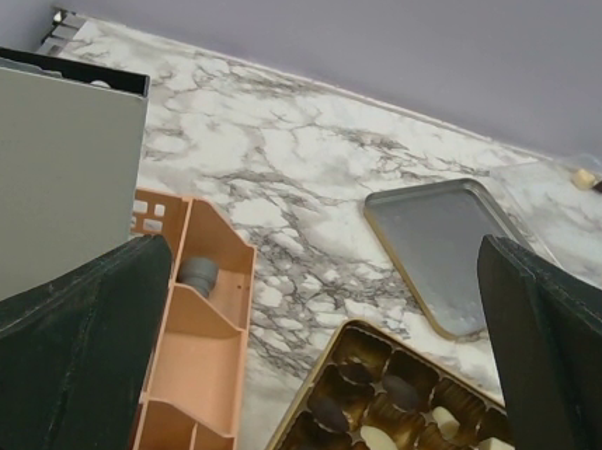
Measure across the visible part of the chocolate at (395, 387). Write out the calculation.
Physical size ≈ 3.4 cm
Endpoints: (384, 376), (416, 408)
Size in pixels = sqrt((416 - 384)^2 + (408 - 376)^2) = 45 px
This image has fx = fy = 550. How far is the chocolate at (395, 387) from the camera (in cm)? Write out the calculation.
Distance = focal length * physical size / size in pixels = 550 * 3.4 / 45 = 41.6 cm
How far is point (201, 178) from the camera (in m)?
0.57
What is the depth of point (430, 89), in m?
0.77
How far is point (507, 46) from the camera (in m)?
0.72
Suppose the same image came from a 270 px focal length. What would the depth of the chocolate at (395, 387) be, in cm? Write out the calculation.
Distance = focal length * physical size / size in pixels = 270 * 3.4 / 45 = 20.4 cm
